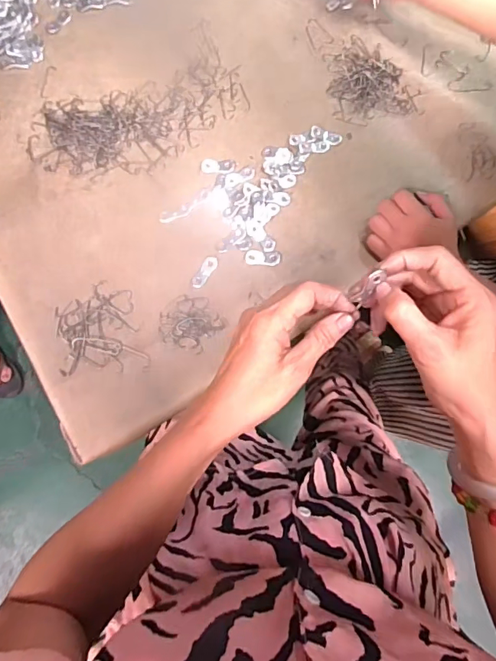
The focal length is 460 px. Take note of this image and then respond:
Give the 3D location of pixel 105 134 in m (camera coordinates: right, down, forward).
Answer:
(-0.165, -0.228, 0.505)

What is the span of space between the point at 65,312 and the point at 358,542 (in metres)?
0.356

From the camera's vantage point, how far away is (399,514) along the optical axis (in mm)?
505

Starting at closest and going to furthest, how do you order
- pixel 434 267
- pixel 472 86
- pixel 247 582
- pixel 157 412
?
pixel 434 267
pixel 247 582
pixel 157 412
pixel 472 86

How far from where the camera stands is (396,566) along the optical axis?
0.434m

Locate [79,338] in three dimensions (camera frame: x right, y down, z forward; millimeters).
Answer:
(-175, 5, 482)

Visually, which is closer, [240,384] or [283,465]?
[240,384]

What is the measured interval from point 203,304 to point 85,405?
15.4 cm

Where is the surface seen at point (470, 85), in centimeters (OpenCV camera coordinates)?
(27.9, -30.8, 53.3)

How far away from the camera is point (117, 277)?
0.494m

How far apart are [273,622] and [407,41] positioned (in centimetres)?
61.8

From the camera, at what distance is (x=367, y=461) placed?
0.603 m

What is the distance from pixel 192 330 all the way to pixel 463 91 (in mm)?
442

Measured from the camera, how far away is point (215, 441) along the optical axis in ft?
1.072

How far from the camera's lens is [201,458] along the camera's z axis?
0.334 m

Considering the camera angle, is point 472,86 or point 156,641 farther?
point 472,86

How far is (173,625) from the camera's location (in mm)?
306

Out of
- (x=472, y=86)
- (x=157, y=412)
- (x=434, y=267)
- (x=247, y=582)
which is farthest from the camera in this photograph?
(x=472, y=86)

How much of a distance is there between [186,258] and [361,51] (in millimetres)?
344

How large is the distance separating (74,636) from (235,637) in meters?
0.105

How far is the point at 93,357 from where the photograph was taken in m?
0.481

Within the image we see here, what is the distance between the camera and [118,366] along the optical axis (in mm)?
482
